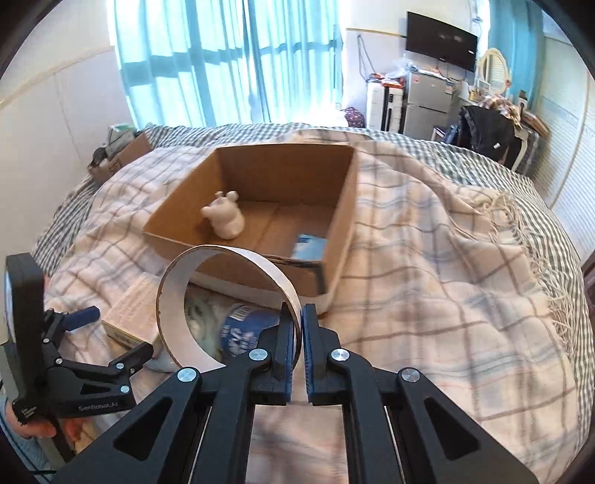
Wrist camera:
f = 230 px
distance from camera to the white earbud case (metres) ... no white earbud case in view
the small white ceramic animal figurine camera distance (metres) ... 0.309
